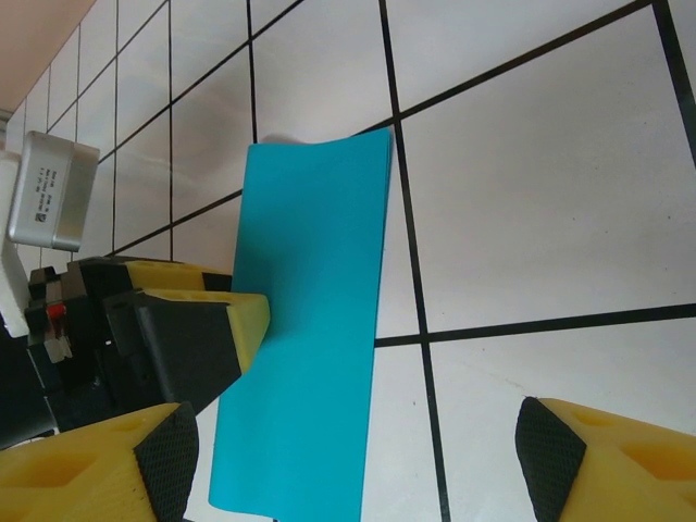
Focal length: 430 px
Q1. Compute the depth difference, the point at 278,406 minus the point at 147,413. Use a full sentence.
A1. The distance from the camera to the point at 278,406 minus the distance to the point at 147,413 comes out to 14.2 centimeters.

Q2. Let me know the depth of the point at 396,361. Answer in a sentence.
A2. The estimated depth of the point at 396,361 from the camera is 18.5 centimeters.

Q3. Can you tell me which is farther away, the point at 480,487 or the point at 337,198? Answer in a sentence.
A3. Ranking the point at 480,487 and the point at 337,198 by depth, the farther comes out as the point at 337,198.

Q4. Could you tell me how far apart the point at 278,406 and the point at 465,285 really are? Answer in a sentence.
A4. The real-world distance between the point at 278,406 and the point at 465,285 is approximately 12.0 centimeters.

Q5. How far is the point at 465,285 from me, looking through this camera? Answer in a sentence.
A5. Along the camera's viewing axis, the point at 465,285 is 16.8 centimeters out.

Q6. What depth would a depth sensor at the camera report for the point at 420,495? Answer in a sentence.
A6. The point at 420,495 appears at a camera distance of 17.2 centimeters.

